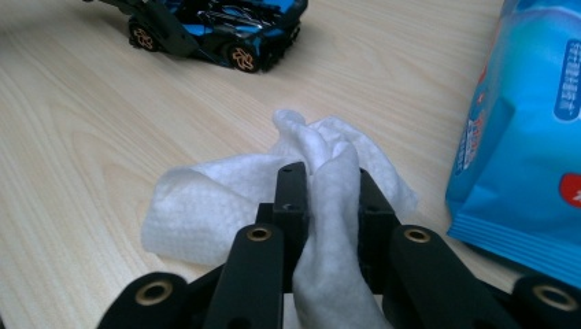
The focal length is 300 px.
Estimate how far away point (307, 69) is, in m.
0.211
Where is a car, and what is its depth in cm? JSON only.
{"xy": [236, 33], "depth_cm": 19.7}
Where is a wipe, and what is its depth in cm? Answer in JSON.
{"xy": [513, 195], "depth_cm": 10.3}
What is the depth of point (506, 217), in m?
0.108
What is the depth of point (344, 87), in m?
0.197
